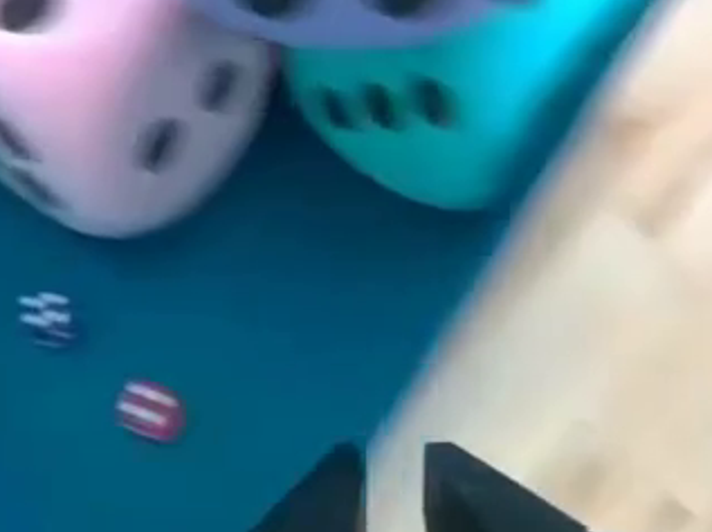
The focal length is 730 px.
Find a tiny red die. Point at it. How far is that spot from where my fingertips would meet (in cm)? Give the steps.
Where the fingertips would meet: pixel (402, 471), depth ~ 11.0 cm
Tiny red die: pixel (147, 405), depth ~ 21.5 cm
Ahead = object depth - fingertip depth = 21.5 - 11.0 = 10.5 cm
Right of the fingertips ~ -6.6 cm
Down from the fingertips ~ -0.1 cm
Distance = sqrt(ahead**2 + right**2 + down**2) = sqrt(10.5**2 + (-6.6)**2 + (-0.1)**2) = 12.4 cm
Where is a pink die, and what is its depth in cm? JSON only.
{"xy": [52, 52], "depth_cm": 17.2}
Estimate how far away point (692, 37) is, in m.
0.289
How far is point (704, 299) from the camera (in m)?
0.247
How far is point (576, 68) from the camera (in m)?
0.194
